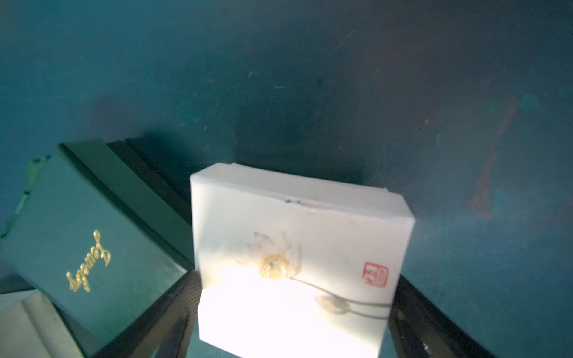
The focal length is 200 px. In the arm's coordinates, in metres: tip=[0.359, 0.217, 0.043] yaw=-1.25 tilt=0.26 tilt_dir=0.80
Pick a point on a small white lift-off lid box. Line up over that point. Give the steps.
Small white lift-off lid box: at (297, 248)
Spot straight below the gripper: (286, 287)
Error right in the image ≈ 0.005 m
Error up in the image ≈ 0.026 m
Image right, in the arm's axes = (cos(yaw), sin(yaw)) = (cos(-1.25), sin(-1.25)) = (0.315, -0.949)
Image up, in the arm's axes = (-sin(yaw), cos(yaw)) = (0.949, 0.315)
Move = error right · image right + error up · image up = 0.005 · (0.315, -0.949) + 0.026 · (0.949, 0.315) = (0.026, 0.003) m
New position = tip + move = (0.359, 0.217) + (0.026, 0.003) = (0.385, 0.220) m
Distance to move = √(0.026² + 0.003²) = 0.026 m
Lined up before the move (within 0.02 m)? 0.026 ≥ 0.02, so no
